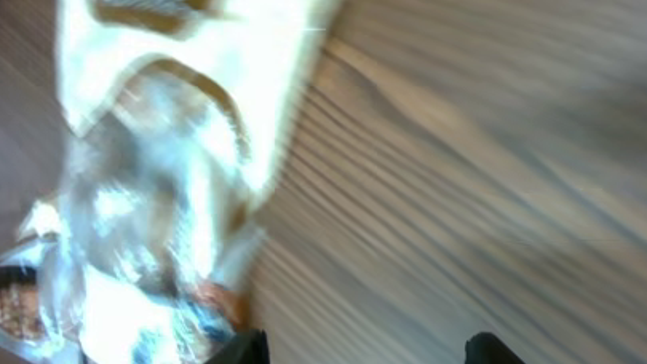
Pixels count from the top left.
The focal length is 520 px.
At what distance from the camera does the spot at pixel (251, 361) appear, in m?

Approx. 0.083 m

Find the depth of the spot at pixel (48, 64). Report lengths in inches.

Approx. 11.6 in

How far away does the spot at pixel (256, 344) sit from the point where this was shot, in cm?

Approx. 8.8 cm

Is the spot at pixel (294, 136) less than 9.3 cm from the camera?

Nope

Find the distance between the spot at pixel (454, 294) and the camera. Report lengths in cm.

Approx. 17.5 cm

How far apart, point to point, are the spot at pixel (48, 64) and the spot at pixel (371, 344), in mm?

Approx. 233 mm

